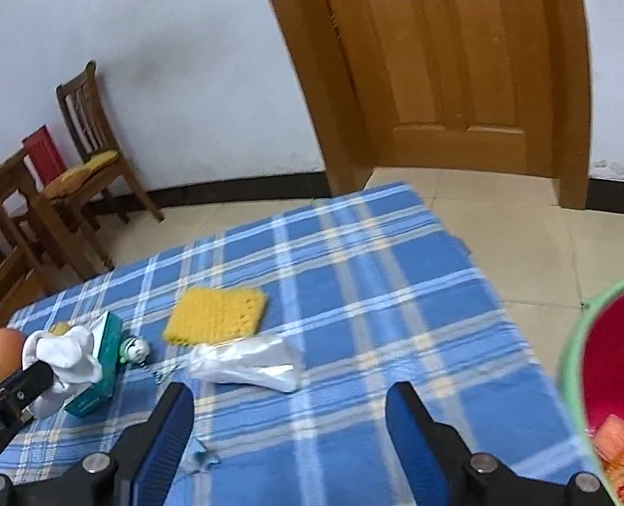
Input: Which one's nearer, the surface at column 162, row 202 or the surface at column 343, row 370?
Output: the surface at column 343, row 370
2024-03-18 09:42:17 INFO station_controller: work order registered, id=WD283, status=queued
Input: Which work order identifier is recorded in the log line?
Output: The recorded work order identifier is WD283.
Input: How far does the surface at column 366, row 52 lie from the point of view of this shot in m?
Output: 1.33 m
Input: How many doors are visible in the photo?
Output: There is one door visible.
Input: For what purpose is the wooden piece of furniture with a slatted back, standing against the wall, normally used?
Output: Sitting on
Input: What's the camera's distance to the surface at column 368, row 103 in m?
Output: 1.47 m
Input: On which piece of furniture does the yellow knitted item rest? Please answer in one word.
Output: Table
Input: Tell me the distance from the viewpoint to the small blue scrap located at column 203, row 459. Measure in m.
Output: 0.20 m
